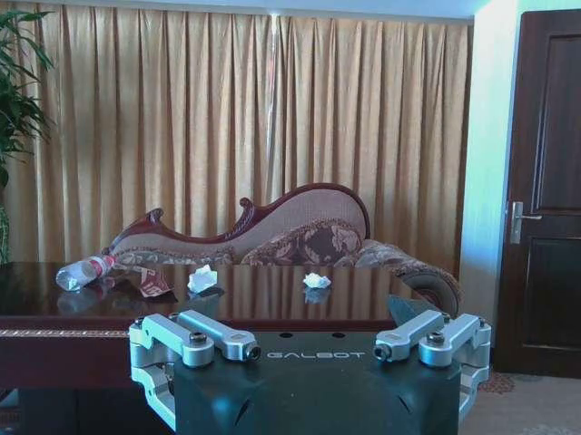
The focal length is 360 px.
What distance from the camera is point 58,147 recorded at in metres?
2.707

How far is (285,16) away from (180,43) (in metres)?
0.835

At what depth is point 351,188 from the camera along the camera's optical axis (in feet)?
9.519

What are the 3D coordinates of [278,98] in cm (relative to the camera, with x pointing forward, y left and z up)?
(276.9, 6.8, 94.7)

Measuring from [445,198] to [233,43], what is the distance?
2103 millimetres

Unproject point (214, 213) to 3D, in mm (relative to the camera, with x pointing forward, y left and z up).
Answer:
(2841, 576, 48)

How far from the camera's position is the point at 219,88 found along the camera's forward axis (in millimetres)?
2747

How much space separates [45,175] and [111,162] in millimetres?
504

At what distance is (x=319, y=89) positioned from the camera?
111.14 inches

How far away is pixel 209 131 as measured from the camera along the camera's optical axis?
2.768 m

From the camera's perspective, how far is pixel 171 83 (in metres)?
2.725

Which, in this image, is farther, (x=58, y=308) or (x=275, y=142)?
(x=275, y=142)

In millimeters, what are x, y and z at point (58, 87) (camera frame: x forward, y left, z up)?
(2661, 1726, 1000)

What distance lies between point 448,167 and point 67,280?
9.371 feet

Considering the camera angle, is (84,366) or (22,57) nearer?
(84,366)

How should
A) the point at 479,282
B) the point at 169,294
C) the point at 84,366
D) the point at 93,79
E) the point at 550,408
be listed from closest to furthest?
1. the point at 84,366
2. the point at 169,294
3. the point at 550,408
4. the point at 479,282
5. the point at 93,79

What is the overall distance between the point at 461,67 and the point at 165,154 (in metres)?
2.467

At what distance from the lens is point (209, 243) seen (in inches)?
89.15

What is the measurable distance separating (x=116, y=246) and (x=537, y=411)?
246.1 centimetres

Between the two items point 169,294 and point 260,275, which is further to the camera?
point 260,275

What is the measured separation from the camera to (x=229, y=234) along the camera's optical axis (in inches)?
91.36

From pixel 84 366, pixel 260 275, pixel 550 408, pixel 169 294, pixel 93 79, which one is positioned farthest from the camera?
pixel 93 79

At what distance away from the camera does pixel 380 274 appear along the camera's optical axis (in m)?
1.069
